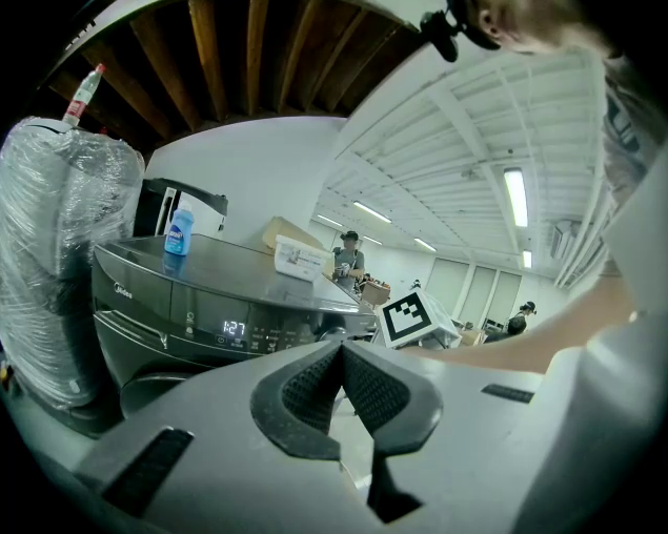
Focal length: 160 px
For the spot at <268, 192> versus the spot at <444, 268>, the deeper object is the spot at <444, 268>.
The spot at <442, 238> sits 3.9 metres from the camera.
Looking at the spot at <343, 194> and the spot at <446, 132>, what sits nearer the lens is the spot at <446, 132>.
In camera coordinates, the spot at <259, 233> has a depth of 1.5 metres.
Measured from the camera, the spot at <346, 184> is 3.3 metres away.
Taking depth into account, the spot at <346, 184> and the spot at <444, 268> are 4.1 metres apart.
